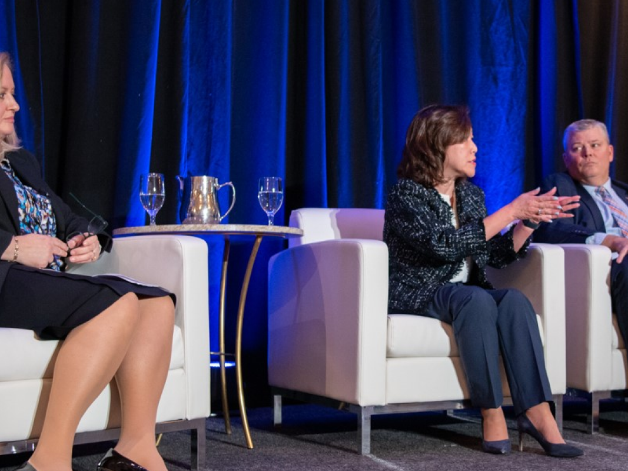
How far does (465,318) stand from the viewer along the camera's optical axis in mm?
2714

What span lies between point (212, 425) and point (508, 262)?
1.06 metres

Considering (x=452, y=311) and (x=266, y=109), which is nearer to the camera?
(x=452, y=311)

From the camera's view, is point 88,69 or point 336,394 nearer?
point 336,394

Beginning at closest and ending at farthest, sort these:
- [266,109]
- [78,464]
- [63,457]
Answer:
[63,457], [78,464], [266,109]

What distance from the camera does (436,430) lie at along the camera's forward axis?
10.4 feet

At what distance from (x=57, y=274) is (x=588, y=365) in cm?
162

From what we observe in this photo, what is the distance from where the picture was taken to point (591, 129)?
354cm

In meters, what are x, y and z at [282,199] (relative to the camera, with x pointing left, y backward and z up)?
(0.10, -3.23, 0.11)

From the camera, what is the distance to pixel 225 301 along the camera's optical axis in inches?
140

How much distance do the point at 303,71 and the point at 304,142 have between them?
0.26 m

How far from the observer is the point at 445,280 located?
2.92 m

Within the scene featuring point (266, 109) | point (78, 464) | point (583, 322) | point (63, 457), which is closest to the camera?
point (63, 457)

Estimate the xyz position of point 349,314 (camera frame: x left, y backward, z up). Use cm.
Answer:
(-10, -273, -21)

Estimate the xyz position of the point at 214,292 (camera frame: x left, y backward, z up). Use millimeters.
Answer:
(345, -3598, -198)

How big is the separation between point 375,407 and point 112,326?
855 millimetres

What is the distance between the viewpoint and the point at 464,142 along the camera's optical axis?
117 inches

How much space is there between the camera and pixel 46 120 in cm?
333

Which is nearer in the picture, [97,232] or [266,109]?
[97,232]

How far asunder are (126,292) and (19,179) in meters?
0.54

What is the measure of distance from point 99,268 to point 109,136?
84 cm

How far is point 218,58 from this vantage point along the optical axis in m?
3.59

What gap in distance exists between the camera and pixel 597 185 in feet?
11.7
